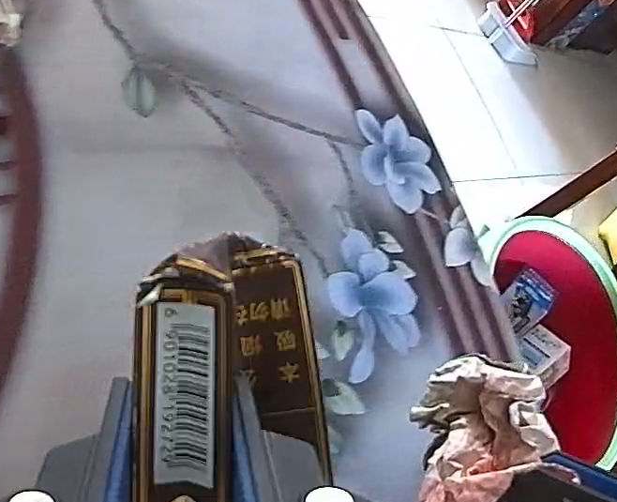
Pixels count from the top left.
1. Quick one: the table seen at [95, 112] or the box seen at [188, 412], which is farther out from the camera? Answer in a sentence.
Comparing how far the box seen at [188, 412] and the table seen at [95, 112] are from the camera, the farther is the table.
2. What's the distance to the spot at pixel [616, 118] from the camera position (centimetres)? Answer in a sentence.
The spot at pixel [616, 118] has a depth from the camera of 239cm.
3. I want to know how far the spot at pixel [453, 165] is from the camera. (in centimetres) Answer in a sentence.
From where the picture was taken, the spot at pixel [453, 165] is about 161cm away.
4. What's the camera's distance to the spot at pixel [261, 36] (centimetres)? Answer in a sentence.
The spot at pixel [261, 36] appears at a camera distance of 32cm.
5. Guess how far the spot at pixel [167, 30] is from the lens. (in centimetres) Answer in a sentence.
The camera is separated from the spot at pixel [167, 30] by 29cm.
6. In this picture, how far from the camera is the spot at pixel [187, 175] (centimetres)? Answer in a sentence.
The range from the camera to the spot at pixel [187, 175] is 26cm.
7. Give me the depth of the spot at pixel [344, 438]. (in centimetres) Answer in a sentence.
The range from the camera to the spot at pixel [344, 438] is 25cm.
8. Work out how far the spot at pixel [185, 327] is from the camera's viewpoint. (in centimetres) Answer in a sentence.
The distance between the camera and the spot at pixel [185, 327] comes out to 10cm.
